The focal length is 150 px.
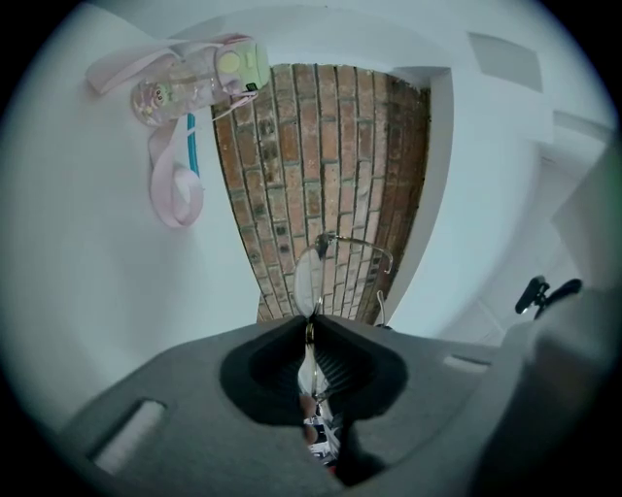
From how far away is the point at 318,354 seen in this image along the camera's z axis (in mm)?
96

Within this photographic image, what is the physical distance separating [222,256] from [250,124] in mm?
376

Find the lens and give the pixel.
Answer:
[308, 277]

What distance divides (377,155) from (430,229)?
33.1cm

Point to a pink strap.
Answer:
(176,185)

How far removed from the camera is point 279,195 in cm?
44.3

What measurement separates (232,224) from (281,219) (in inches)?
6.30

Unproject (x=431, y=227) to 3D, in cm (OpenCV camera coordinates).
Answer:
(44.7, -7.5, 45.7)

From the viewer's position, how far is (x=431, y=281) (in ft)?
2.106

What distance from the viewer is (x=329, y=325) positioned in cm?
8.3

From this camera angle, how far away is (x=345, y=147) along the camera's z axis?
39.4 cm

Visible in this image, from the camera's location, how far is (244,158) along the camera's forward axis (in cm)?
36.7

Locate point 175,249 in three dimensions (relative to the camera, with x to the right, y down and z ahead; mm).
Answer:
(-230, 4, 198)

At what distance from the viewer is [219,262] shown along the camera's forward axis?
0.341 metres

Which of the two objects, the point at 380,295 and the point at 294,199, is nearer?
the point at 294,199

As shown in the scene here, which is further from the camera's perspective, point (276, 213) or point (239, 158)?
point (276, 213)

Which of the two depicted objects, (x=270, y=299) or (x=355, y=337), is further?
(x=270, y=299)

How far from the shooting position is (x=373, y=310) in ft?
3.241

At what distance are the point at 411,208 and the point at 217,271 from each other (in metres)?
0.737
